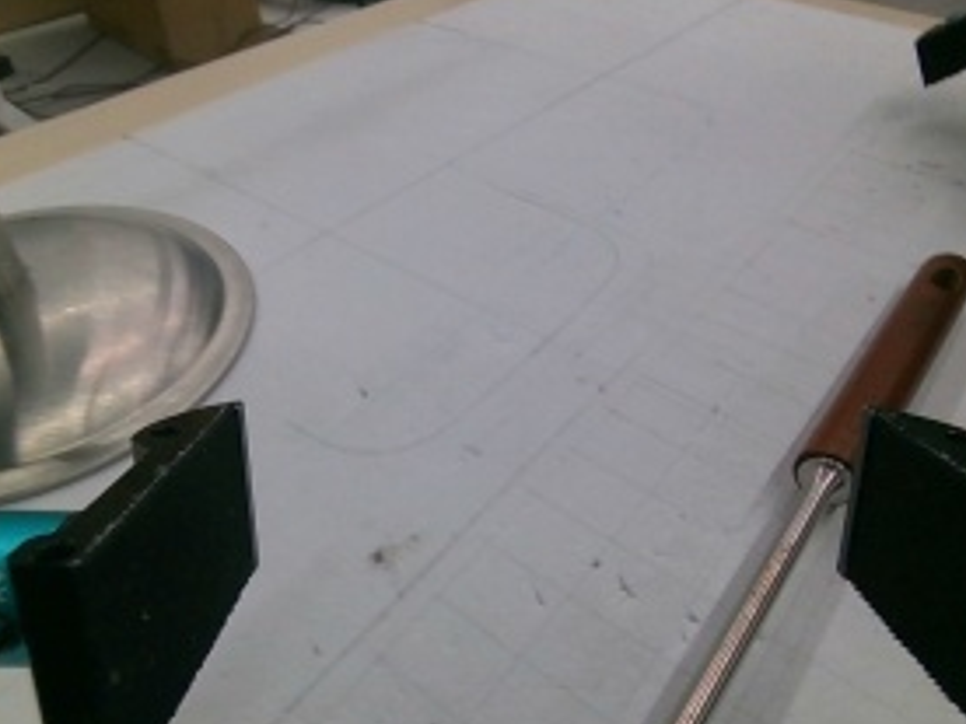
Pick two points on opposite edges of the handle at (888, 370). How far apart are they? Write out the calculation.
Physical span ~ 1.7 cm
Edges: (862, 354), (916, 387)
Span in the image = sqrt((916 - 862)**2 + (387 - 354)**2) = 63 px
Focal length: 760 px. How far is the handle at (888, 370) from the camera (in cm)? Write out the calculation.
Depth = focal length * physical span / span in the image = 760 * 1.7 / 63 = 20.5 cm
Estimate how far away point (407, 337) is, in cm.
24.7
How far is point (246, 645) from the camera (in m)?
0.169
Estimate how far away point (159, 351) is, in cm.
23.2
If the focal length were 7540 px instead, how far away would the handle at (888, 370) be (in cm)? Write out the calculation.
Depth = focal length * physical span / span in the image = 7540 * 1.7 / 63 = 203.5 cm
